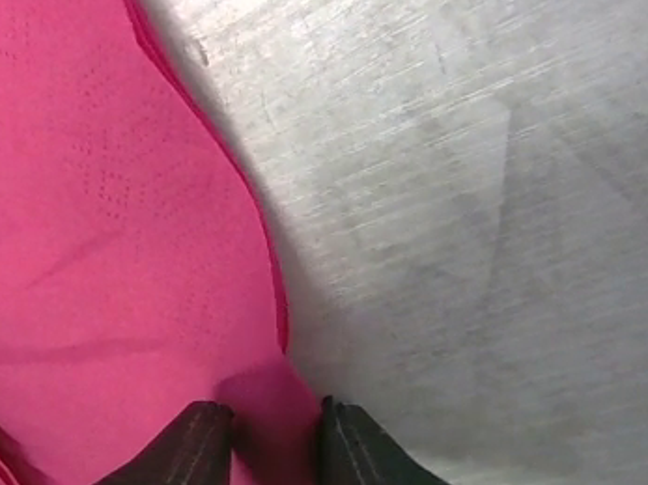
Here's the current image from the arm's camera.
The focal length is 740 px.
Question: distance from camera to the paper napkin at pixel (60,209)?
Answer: Roughly 14.5 centimeters.

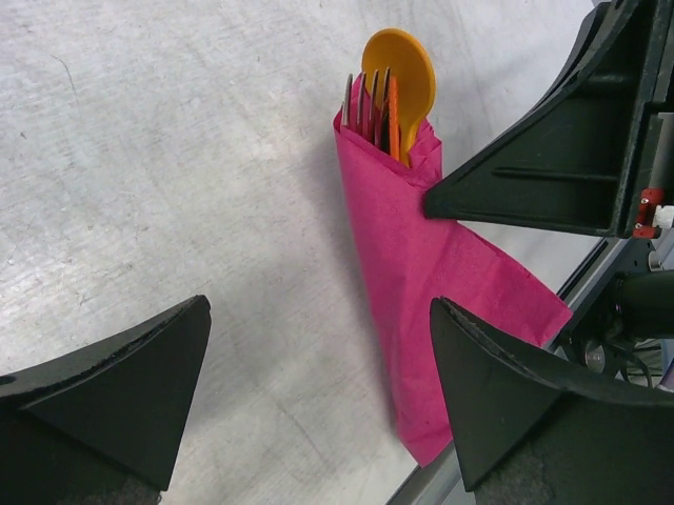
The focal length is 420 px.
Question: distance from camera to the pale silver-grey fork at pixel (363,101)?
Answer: Roughly 19.5 centimeters.

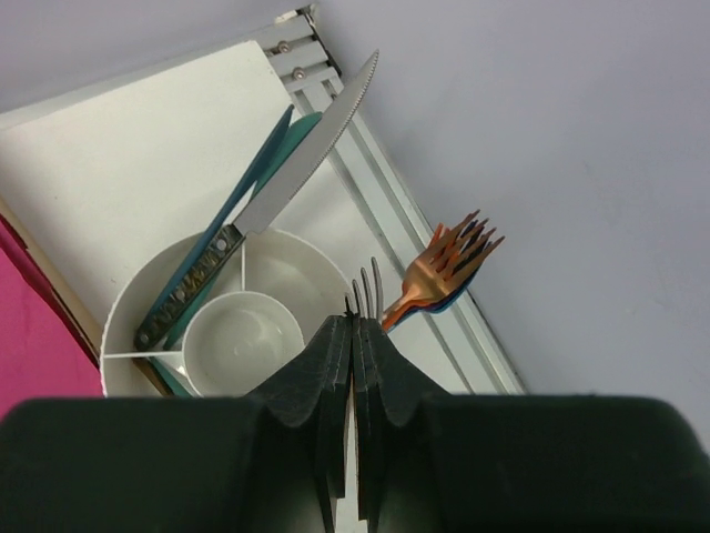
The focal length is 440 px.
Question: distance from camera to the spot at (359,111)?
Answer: Roughly 43.4 centimeters.

